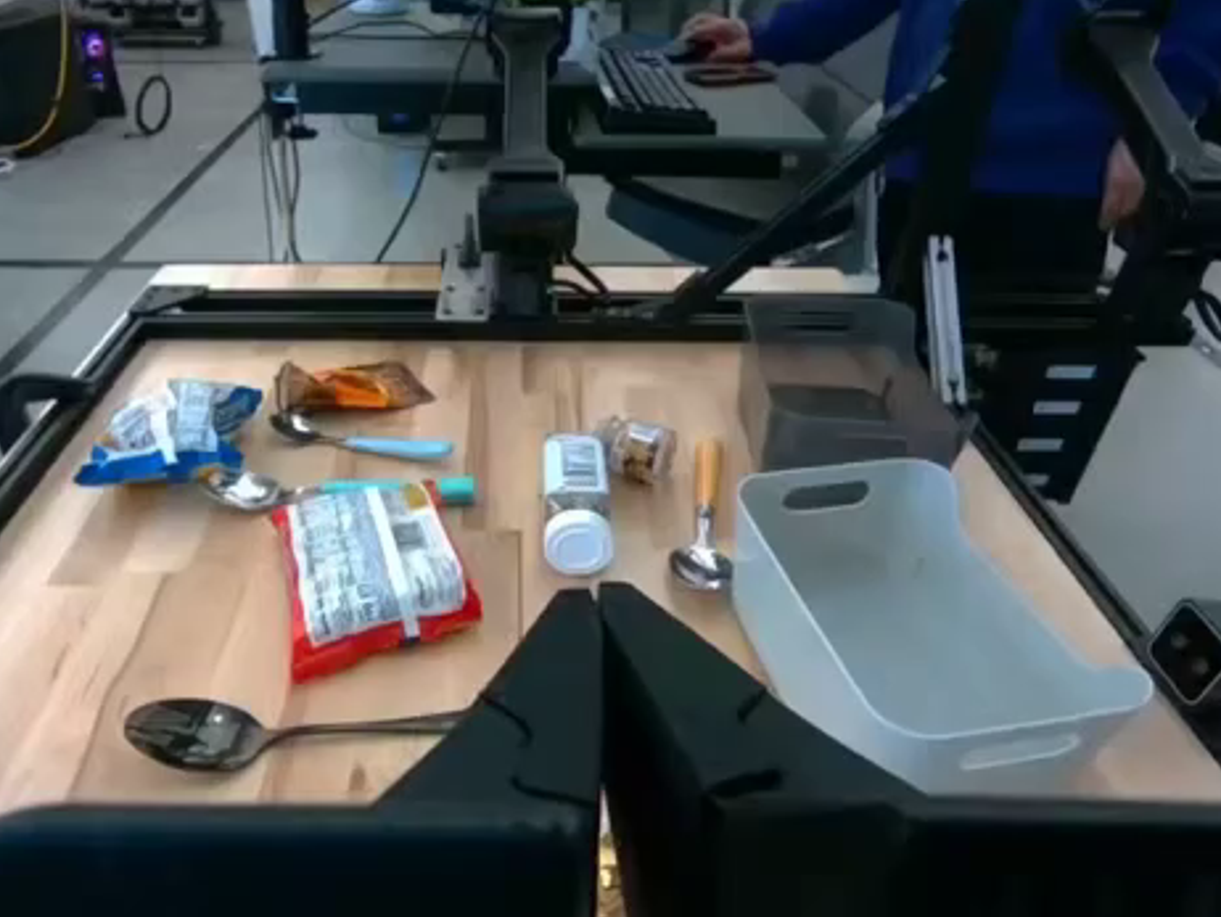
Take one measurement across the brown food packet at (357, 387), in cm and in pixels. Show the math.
Physical size ≈ 12.4 cm
Opposite edges: (276, 387), (424, 387)
Apparent size = 424 - 276 = 148 px
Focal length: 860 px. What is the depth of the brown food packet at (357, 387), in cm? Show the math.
Distance = focal length * physical size / apparent size = 860 * 12.4 / 148 = 72.1 cm
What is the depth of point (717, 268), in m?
0.784
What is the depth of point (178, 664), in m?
0.492
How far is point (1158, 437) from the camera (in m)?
2.148
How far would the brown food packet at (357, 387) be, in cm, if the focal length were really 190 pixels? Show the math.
Distance = focal length * physical size / apparent size = 190 * 12.4 / 148 = 15.9 cm
